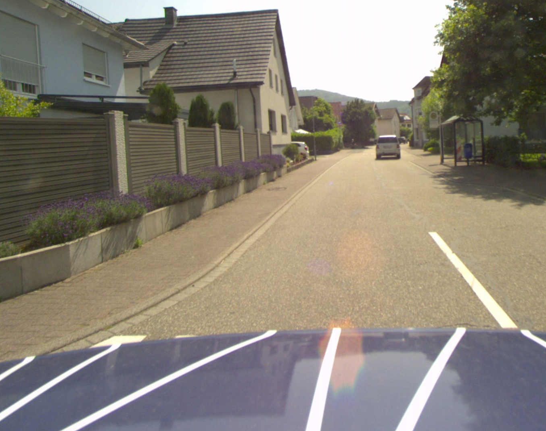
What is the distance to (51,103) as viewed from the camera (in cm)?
1124

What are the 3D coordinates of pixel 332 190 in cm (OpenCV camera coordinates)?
(204, -81, 1221)

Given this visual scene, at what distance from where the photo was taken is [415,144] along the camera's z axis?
5123cm

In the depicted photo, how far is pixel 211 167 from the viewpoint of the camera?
423 inches

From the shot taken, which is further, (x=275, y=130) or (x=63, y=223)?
(x=275, y=130)

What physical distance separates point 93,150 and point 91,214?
1211mm

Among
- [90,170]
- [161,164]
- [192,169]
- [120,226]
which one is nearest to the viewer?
[120,226]

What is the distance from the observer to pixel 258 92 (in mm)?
18082

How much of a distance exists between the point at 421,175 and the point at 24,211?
45.5ft

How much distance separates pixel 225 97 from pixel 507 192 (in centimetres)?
1378

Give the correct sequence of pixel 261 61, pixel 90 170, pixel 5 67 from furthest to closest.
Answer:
pixel 261 61 > pixel 5 67 > pixel 90 170

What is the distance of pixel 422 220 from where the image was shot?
721 cm

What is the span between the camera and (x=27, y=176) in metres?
5.53

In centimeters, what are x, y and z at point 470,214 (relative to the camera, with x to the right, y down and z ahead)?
(422, 3, 736)

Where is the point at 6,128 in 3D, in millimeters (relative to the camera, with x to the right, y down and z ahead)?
(-3652, -1269, 5751)

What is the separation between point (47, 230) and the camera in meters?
5.12

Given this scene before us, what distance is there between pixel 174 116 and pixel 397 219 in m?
5.57

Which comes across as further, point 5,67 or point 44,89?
point 44,89

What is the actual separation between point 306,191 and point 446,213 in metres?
5.54

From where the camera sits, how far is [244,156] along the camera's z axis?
1348 centimetres

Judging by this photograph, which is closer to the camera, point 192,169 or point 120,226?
point 120,226

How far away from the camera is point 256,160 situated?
15.2m

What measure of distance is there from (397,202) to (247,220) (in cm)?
389
